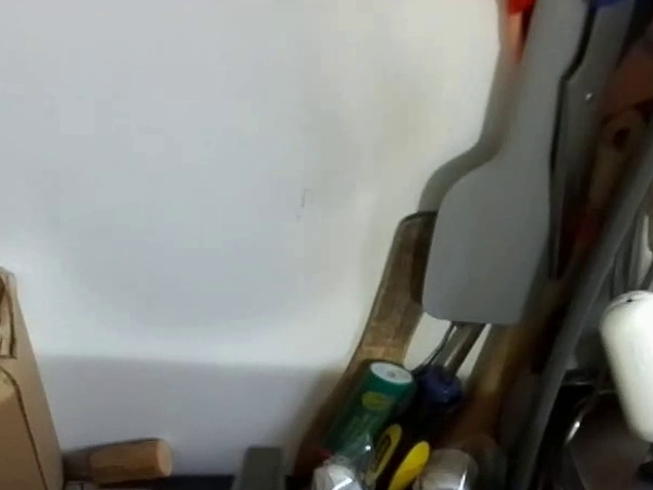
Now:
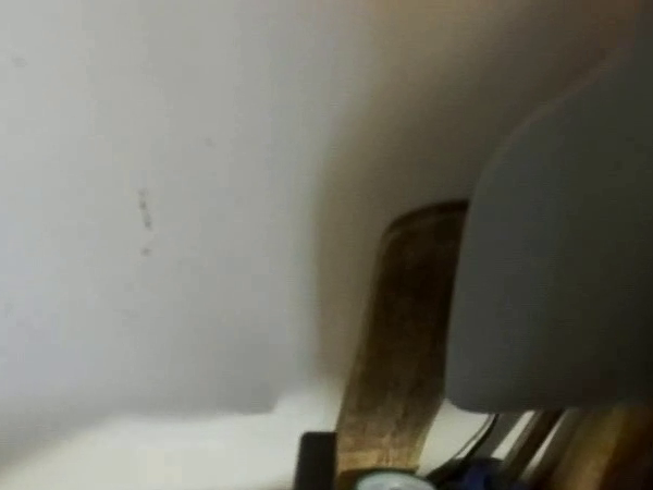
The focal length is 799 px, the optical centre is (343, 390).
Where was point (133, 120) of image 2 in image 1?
[311, 161]
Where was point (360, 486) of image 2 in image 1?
[372, 366]
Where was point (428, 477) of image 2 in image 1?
[408, 370]
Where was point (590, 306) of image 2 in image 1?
[488, 265]
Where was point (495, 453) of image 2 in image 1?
[445, 358]
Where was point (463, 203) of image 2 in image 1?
[434, 212]
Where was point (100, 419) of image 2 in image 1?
[249, 306]
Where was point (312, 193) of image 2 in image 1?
[374, 200]
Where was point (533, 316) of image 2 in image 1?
[463, 267]
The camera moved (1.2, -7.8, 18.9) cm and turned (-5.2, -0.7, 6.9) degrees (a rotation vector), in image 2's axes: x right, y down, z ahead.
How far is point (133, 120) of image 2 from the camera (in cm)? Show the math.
Same point in image 1: (311, 161)
Lens distortion: small
Without the rotation = (311, 161) rotated by (5.2, 0.7, -6.9) degrees = (287, 86)
Parallax in x = 287 - 133 = 154 px
Pixels from centre = 287 - 343 = -56 px
Depth = (focal length * move right - pixels from centre * move ahead) / parallax = (799 * 1.2 - (-56) * 18.9) / 154 = (958.8 - (-1058.4)) / 154 = 2017.2 / 154 = 13.1 cm
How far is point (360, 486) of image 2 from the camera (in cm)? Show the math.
Same point in image 1: (372, 366)
Lens distortion: small
Without the rotation = (372, 366) rotated by (5.2, 0.7, -6.9) degrees = (374, 289)
Parallax in y = 289 - 486 = -197 px
Pixels from centre = 289 - 390 = -101 px
Depth = (focal length * move down - pixels from centre * move ahead) / parallax = (799 * (-7.8) - (-101) * 18.9) / (-197) = (-6232.2 - (-1908.9)) / (-197) = -4323.3 / (-197) = 21.9 cm
